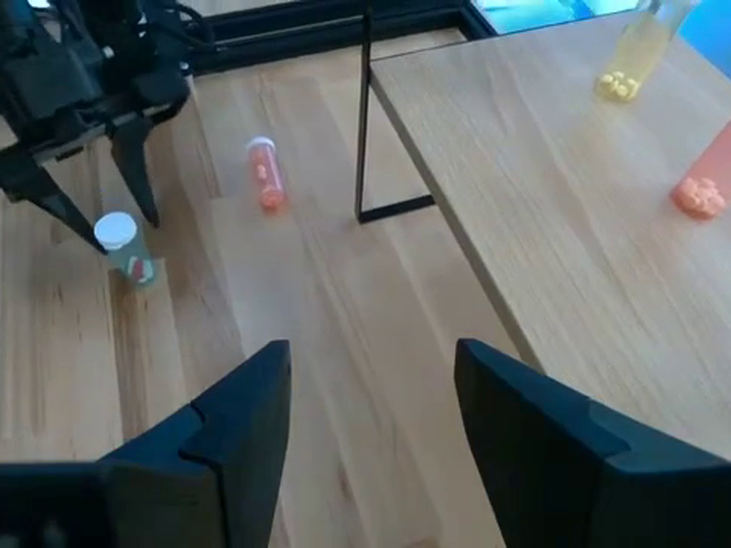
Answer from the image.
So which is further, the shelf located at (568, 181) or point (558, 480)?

shelf located at (568, 181)

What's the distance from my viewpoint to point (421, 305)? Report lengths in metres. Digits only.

0.375

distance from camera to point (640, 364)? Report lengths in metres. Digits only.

0.199

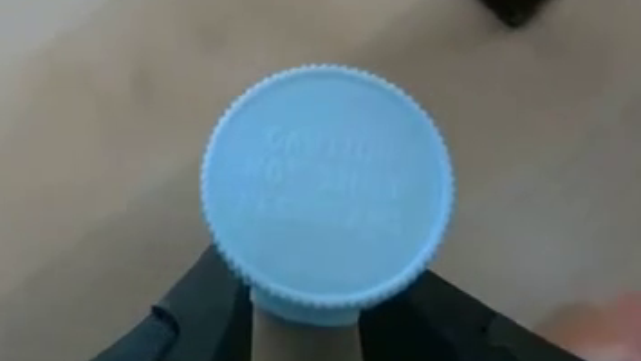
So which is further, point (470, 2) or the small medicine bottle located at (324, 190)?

point (470, 2)

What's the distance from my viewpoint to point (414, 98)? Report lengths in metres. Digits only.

0.130

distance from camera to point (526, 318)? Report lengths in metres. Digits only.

0.119

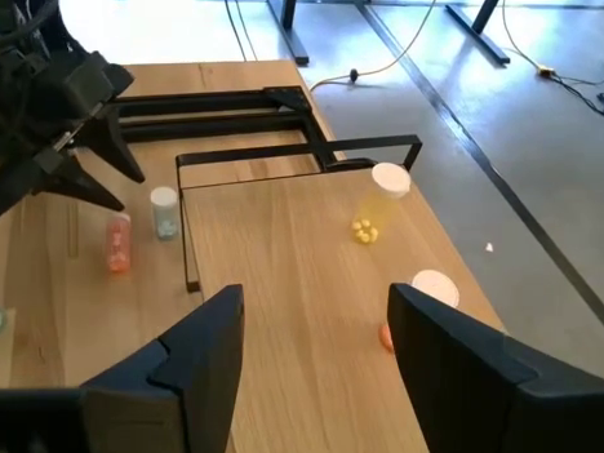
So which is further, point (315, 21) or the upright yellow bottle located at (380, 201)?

point (315, 21)

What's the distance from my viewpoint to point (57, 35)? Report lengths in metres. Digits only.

0.539

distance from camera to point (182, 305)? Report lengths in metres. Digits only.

0.415

